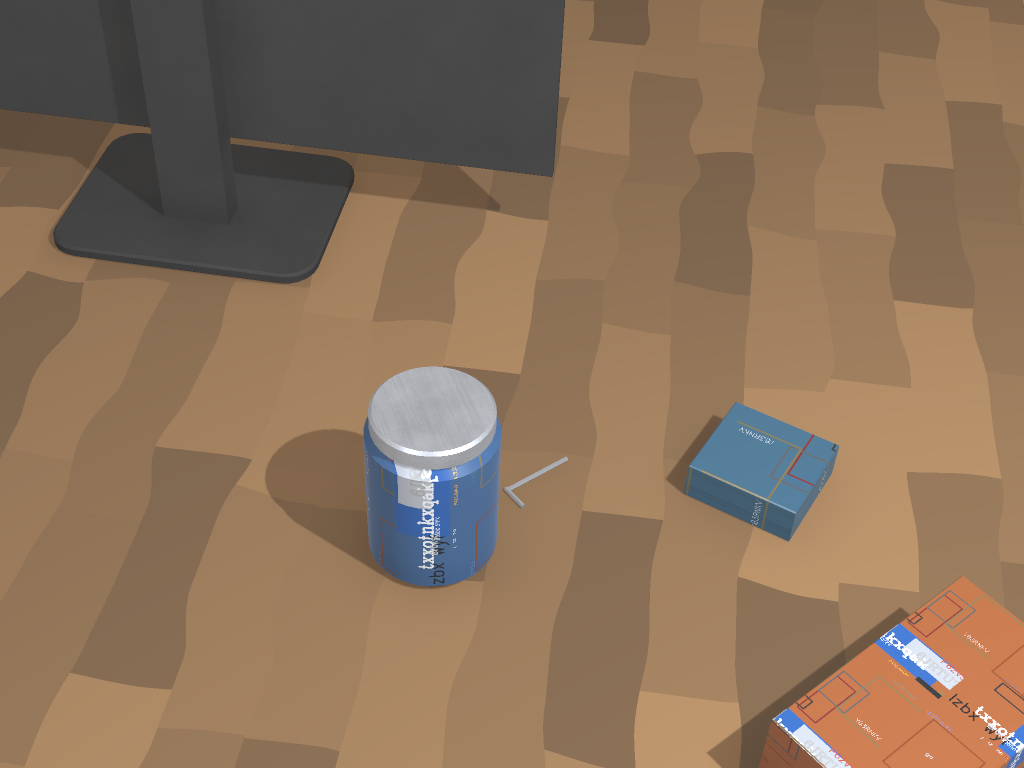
How far is the jar located at [432, 475] from where the picture was taken?
approx. 86.7 cm
Tell me the distance from the viewpoint to the box located at [761, 470].
approx. 98.7 cm
Find the distance between the jar located at [432, 475] and the monitor located at [273, 91].
approx. 41.1 cm
Depth reading at the point at [477, 593]?
approx. 93.9 cm
Check: the point at [695, 475] nearer than 170 cm to camera? True or false?
true
How far from the camera would you say the point at [597, 693] is?
approx. 88.6 cm
Give the depth of the point at [150, 178] relative to the camera.
approx. 123.9 cm
